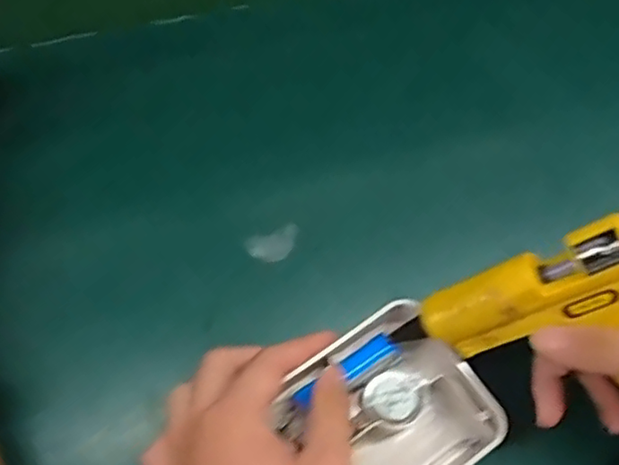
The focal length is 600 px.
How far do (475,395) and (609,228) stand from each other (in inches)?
4.78

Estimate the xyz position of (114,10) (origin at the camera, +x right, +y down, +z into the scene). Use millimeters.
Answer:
(-206, -234, 637)

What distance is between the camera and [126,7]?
633mm

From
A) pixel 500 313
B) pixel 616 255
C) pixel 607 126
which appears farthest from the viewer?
pixel 607 126

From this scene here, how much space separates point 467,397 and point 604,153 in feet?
0.86

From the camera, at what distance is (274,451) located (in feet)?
0.98

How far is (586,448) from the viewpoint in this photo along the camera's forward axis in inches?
14.96

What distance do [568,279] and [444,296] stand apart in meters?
0.07

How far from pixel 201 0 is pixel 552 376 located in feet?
1.61

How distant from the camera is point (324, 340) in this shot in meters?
0.36

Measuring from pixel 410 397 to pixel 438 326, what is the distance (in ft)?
0.15

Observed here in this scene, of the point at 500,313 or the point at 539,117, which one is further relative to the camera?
the point at 539,117

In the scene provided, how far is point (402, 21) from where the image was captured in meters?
0.51

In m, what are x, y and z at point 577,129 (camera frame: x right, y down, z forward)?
(0.219, -0.084, 0.493)

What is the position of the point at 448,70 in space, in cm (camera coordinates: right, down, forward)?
(11.9, -13.8, 51.3)

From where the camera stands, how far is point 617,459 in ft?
1.22

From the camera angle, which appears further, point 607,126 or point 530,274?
point 607,126

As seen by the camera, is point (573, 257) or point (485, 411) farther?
point (485, 411)

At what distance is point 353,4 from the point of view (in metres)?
0.51

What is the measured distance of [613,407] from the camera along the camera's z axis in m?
0.34

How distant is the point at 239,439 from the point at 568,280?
18.0 centimetres

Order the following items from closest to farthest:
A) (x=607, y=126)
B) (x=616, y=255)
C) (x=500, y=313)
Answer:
(x=616, y=255) < (x=500, y=313) < (x=607, y=126)

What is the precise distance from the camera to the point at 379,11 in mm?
508
